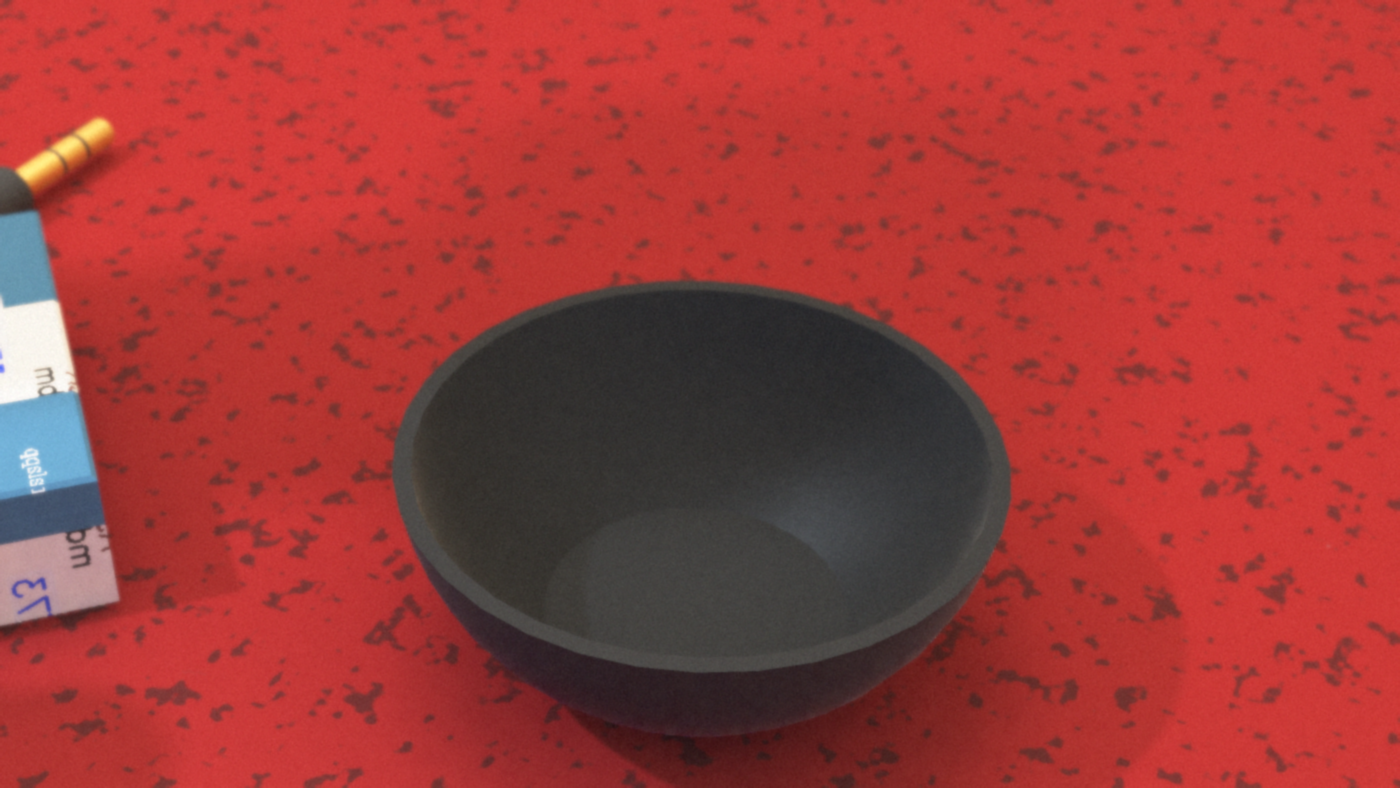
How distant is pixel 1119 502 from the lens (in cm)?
38.8

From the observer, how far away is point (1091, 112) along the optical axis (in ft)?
1.656

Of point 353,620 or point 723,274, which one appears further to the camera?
point 723,274

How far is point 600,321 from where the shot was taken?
0.371 metres

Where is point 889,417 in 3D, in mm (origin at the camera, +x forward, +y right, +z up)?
(366, 33, -4)

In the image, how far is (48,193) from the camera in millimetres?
460

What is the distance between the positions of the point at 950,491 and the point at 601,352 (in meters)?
0.068

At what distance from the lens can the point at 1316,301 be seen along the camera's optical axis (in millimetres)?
444

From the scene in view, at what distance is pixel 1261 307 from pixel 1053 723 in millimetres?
136

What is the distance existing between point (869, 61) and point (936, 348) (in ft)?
0.398

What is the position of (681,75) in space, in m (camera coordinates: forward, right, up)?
(0.512, -0.005, 0.078)

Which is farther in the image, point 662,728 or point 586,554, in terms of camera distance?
point 586,554

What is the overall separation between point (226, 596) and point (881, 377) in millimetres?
119

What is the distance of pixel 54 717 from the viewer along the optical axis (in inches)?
13.24

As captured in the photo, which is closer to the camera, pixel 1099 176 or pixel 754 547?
pixel 754 547

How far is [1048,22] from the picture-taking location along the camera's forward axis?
1.777 ft

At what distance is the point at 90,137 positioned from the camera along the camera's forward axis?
46.4 cm
